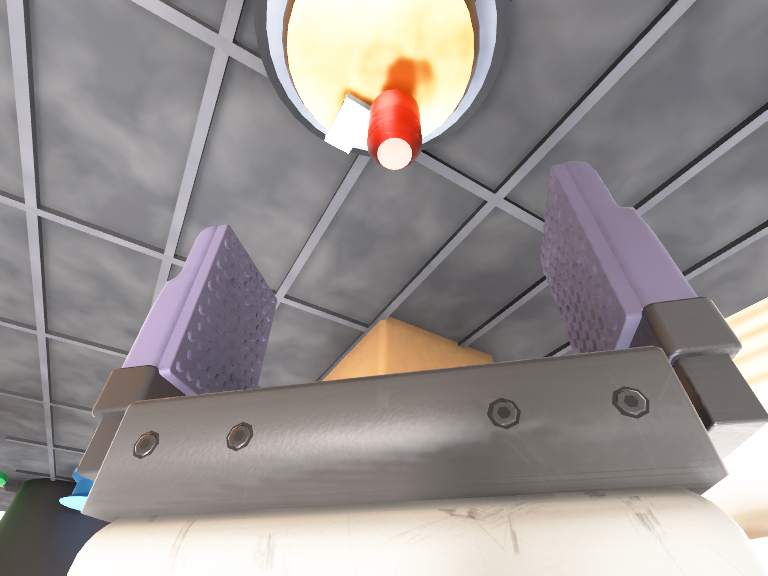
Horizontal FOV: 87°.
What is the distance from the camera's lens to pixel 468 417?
0.061 metres

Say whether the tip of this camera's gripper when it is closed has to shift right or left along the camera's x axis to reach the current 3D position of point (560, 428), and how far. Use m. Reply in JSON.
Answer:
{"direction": "right", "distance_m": 0.023}

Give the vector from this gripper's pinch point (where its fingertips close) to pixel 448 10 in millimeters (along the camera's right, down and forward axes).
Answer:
(21, -87, 16)

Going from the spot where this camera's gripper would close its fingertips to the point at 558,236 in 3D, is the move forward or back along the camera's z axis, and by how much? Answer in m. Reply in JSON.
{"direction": "back", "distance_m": 0.022}

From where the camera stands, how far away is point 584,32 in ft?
0.581

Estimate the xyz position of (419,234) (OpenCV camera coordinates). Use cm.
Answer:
(2.3, -3.5, 26.4)

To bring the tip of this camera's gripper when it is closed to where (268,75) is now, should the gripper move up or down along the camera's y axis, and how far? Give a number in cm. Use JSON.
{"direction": "up", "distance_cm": 8.4}

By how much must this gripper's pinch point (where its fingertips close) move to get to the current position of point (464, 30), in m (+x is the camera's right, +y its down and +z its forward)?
(0.028, -0.082, 0.021)

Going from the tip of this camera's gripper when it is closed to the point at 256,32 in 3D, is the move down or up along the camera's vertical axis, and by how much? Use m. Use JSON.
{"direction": "up", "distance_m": 0.096}

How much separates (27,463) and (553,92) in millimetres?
827

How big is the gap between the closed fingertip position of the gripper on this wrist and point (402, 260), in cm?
15.1

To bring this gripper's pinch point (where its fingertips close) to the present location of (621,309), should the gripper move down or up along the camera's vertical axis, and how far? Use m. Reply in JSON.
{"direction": "down", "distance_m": 0.019}

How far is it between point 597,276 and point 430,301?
0.746 ft

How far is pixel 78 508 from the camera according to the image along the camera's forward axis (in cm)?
62.9

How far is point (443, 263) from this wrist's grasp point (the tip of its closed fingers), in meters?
0.157

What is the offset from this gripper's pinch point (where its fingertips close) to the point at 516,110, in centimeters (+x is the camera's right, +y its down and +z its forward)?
(6.4, -7.5, 7.2)

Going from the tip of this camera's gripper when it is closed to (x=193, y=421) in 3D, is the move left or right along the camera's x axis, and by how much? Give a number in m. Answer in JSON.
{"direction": "left", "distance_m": 0.036}

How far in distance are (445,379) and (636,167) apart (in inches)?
8.75

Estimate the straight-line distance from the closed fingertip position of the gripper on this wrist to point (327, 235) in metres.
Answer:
0.142

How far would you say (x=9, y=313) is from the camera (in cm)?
33.4
